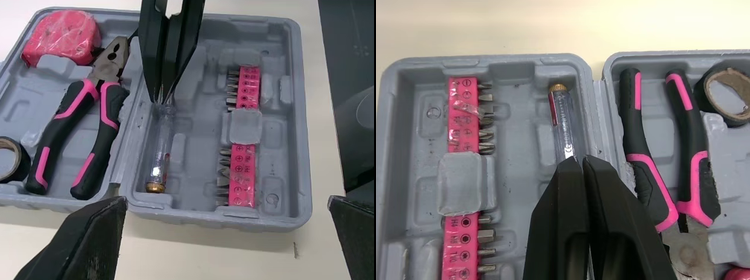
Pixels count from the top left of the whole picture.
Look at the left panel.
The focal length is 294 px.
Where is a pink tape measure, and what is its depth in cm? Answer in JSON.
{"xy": [57, 43], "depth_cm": 24.9}
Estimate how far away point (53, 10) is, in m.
0.275
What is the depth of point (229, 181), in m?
0.190
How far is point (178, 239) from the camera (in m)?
0.188
